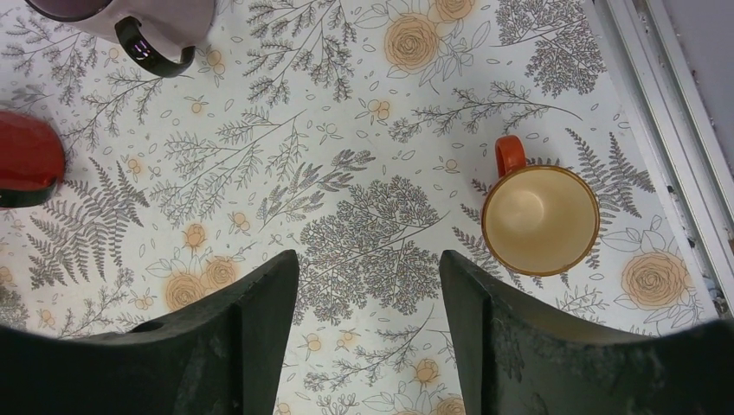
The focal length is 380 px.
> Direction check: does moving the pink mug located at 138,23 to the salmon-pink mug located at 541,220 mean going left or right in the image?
Right
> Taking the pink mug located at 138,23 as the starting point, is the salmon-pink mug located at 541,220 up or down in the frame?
Down
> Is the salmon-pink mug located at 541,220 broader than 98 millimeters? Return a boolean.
False
